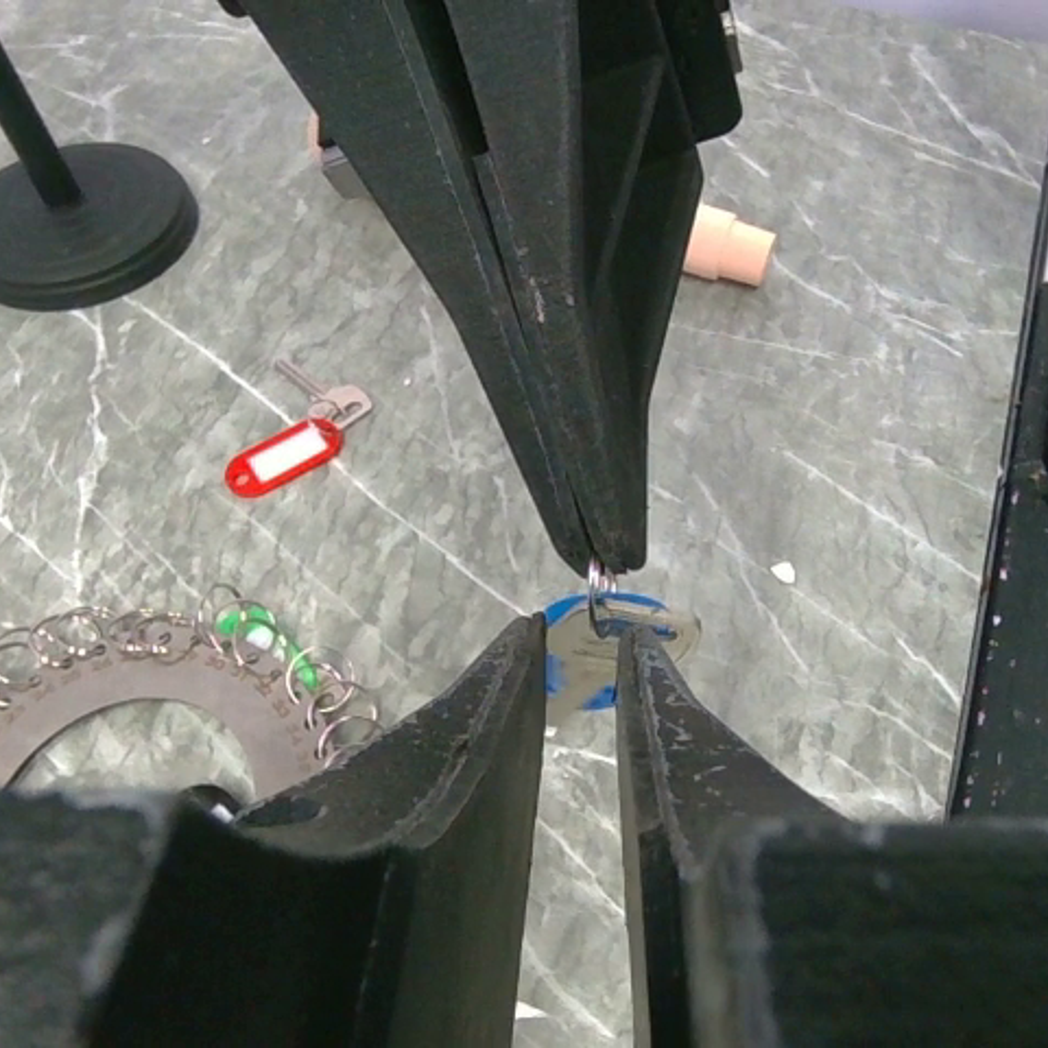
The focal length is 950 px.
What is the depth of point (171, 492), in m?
0.377
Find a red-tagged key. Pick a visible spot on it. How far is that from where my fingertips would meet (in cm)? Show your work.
Where the fingertips would meet: at (581, 640), depth: about 14.9 cm
Red-tagged key: at (304, 446), depth: about 38.6 cm
Ahead = object depth - fingertip depth = 38.6 - 14.9 = 23.7 cm
Right of the fingertips: about -12.3 cm
Down from the fingertips: about -5.2 cm
Distance = sqrt(ahead^2 + right^2 + down^2) = sqrt(23.7^2 + (-12.3)^2 + (-5.2)^2) = 27.2 cm
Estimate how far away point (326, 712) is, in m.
0.322
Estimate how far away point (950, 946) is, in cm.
3.1
